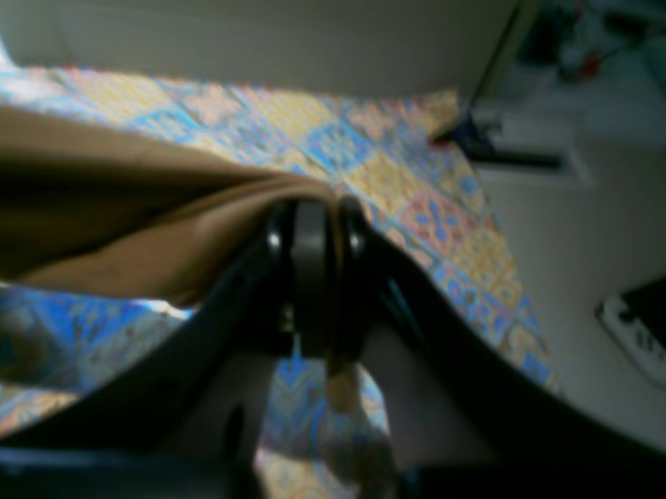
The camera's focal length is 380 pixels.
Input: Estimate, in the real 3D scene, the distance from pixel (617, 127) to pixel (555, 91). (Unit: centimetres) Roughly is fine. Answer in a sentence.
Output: Measured point to point, pixel (617, 127) and pixel (555, 91) are 12 centimetres apart.
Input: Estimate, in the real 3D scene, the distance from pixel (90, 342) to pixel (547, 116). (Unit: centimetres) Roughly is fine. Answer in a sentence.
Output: Measured point to point, pixel (90, 342) and pixel (547, 116) are 73 centimetres apart.
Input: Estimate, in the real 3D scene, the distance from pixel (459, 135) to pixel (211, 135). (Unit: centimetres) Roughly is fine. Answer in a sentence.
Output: Measured point to point, pixel (459, 135) and pixel (211, 135) are 35 centimetres apart.
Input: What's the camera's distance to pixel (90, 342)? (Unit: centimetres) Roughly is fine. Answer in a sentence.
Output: Pixel (90, 342) lies at roughly 30 centimetres from the camera.
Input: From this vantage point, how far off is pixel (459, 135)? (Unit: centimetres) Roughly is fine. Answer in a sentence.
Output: The camera is separated from pixel (459, 135) by 57 centimetres.
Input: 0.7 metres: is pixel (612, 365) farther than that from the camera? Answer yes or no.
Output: no
